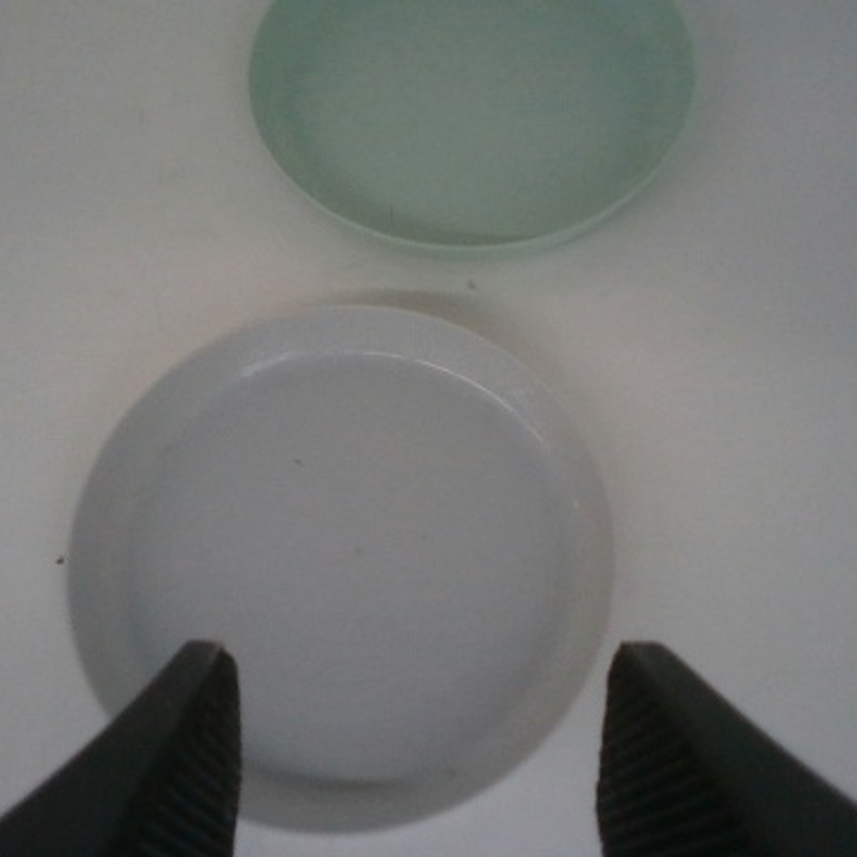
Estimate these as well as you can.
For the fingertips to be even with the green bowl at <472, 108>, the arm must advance 37 cm.
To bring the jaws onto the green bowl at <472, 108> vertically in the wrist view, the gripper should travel 4 cm up.
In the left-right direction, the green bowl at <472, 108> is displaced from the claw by 4 cm right.
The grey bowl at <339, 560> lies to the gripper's left.
